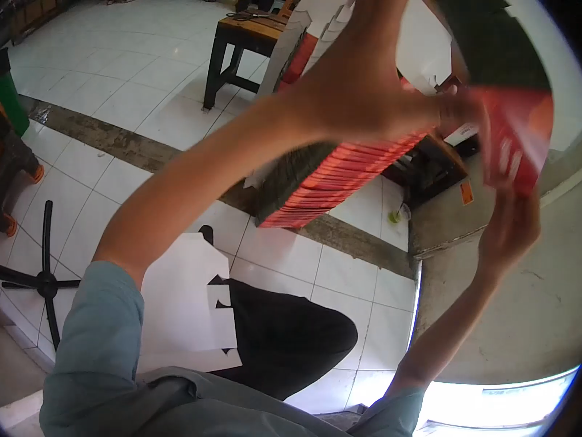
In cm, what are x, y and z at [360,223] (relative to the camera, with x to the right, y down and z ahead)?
(30.9, 2.1, 96.3)

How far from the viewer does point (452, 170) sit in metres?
0.789

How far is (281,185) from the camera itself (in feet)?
1.804

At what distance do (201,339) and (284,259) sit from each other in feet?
1.306

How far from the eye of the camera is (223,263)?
48.9 centimetres

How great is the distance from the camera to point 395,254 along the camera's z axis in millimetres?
1000

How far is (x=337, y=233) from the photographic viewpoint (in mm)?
895

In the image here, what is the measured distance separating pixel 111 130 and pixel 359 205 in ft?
3.747

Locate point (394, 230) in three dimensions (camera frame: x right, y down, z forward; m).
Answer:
(0.530, 0.062, 1.049)

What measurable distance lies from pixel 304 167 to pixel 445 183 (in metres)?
0.869

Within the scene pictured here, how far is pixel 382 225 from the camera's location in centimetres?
101.7

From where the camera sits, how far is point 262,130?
133mm

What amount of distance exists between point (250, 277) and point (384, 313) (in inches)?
24.10

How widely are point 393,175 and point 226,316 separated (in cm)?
110.6

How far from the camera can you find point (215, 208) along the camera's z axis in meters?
0.708

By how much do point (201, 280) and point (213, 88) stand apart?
76.8cm

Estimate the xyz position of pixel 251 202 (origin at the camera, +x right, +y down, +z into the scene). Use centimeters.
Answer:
(-13.6, -5.5, 76.4)

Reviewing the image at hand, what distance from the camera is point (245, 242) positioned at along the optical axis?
727 millimetres
